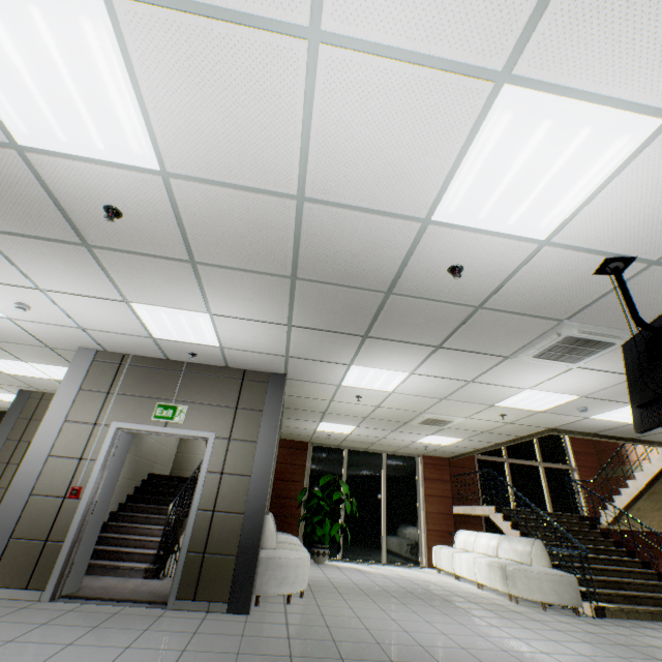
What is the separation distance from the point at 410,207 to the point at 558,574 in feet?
24.3

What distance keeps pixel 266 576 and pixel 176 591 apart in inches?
47.1

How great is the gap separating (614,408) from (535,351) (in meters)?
3.25

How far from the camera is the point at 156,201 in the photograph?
265cm

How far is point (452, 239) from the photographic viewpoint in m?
2.75

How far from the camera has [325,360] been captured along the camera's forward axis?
5.15 meters

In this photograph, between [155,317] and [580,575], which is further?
[580,575]

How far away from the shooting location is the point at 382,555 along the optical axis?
1020 centimetres

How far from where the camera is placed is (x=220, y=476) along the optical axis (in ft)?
16.2

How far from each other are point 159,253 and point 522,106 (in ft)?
10.2

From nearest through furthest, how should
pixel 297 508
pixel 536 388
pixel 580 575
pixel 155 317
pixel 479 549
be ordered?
pixel 155 317 → pixel 536 388 → pixel 580 575 → pixel 479 549 → pixel 297 508

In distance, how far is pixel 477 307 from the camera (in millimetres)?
3598

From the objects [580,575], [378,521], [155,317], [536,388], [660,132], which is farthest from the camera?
[378,521]

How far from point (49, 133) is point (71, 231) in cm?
104

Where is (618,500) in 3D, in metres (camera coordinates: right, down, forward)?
(7.79, 4.59, 8.98)

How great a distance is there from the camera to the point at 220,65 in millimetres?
1791

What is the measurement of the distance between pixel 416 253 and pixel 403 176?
80 centimetres

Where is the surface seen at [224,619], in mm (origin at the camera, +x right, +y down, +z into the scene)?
(-1281, 3481, 4000)

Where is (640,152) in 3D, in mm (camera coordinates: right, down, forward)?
(1885, -1085, 2014)

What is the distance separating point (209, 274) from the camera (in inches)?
136

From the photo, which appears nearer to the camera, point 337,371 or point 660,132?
point 660,132

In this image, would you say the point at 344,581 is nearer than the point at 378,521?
Yes

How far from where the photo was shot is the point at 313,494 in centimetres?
1016
